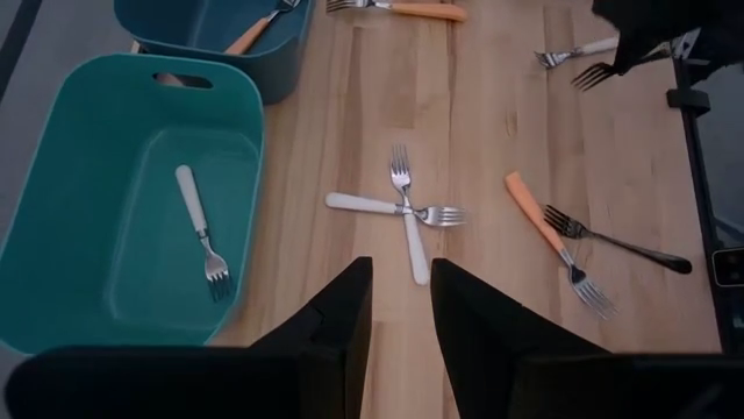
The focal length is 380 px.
Query: Does the orange handle seen at column 515, row 185 lie on the left-hand or right-hand side of the gripper?
(A) left
(B) right
Result: (B) right
Query: Am I to the right of the dark fork seen at column 566, row 226, meaning I should slide left?
(A) No
(B) Yes
Result: (A) No
Query: In image terms, is the white handle seen at column 184, row 176 left of the end effector?
(A) Yes
(B) No
Result: (A) Yes
